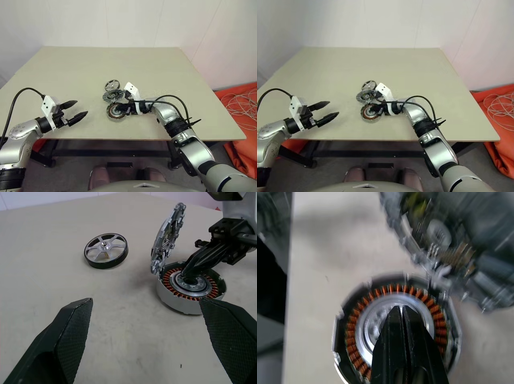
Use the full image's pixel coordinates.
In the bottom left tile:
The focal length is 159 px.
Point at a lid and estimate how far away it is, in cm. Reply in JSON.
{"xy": [167, 238], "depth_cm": 17.2}
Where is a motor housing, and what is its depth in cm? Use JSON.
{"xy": [191, 290], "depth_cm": 19.6}
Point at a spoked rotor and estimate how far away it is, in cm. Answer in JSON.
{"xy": [105, 251], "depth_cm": 27.2}
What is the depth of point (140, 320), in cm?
18.9
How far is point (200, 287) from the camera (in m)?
0.199
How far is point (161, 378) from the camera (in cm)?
14.1
